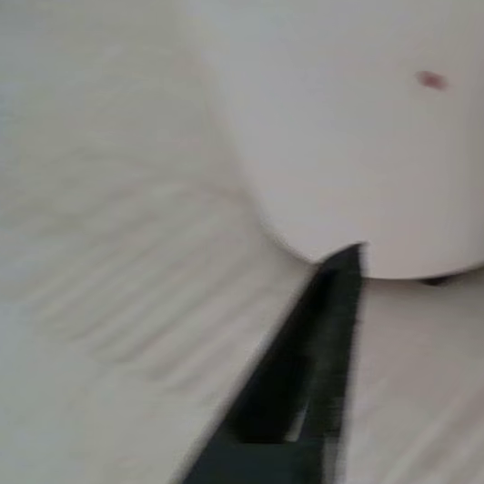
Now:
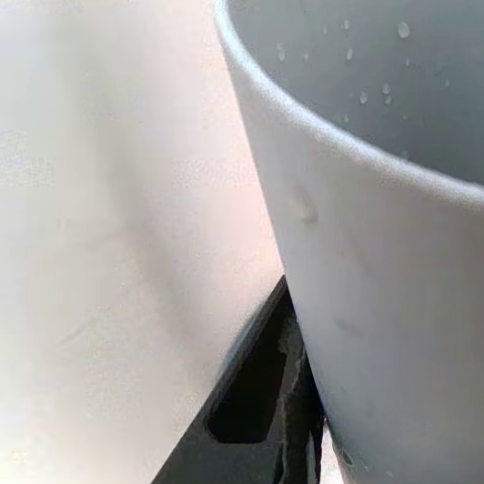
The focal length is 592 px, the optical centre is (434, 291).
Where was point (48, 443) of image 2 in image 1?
[449, 204]
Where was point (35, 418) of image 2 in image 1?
[449, 188]
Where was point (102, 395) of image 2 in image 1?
[476, 182]
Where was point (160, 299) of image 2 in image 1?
out of view
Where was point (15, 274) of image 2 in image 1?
[470, 111]
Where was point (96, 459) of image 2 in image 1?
[461, 221]
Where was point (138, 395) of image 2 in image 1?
out of view
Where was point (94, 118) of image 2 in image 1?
out of view
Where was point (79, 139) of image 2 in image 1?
out of view
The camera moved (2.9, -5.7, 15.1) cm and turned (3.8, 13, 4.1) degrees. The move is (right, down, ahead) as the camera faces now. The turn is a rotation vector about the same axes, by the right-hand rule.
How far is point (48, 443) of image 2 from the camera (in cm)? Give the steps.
Same point in image 1: (449, 204)
Lens distortion: small
With the camera's turn undone = (449, 204) rotated by (-3.8, -13, -4.1) degrees = (308, 247)
Shift in x = 308 - 48 = 260 px
Pixels from centre = 308 - 434 = -126 px
Depth = (focal length * move right - pixels from centre * move ahead) / shift = (592 * 2.9 - (-126) * 15.1) / 260 = (1716.8 - (-1902.6)) / 260 = 3619.4 / 260 = 13.9 cm
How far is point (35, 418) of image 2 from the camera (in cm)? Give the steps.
Same point in image 1: (449, 188)
Lens distortion: too large to triangulate
Depth: about 13.0 cm
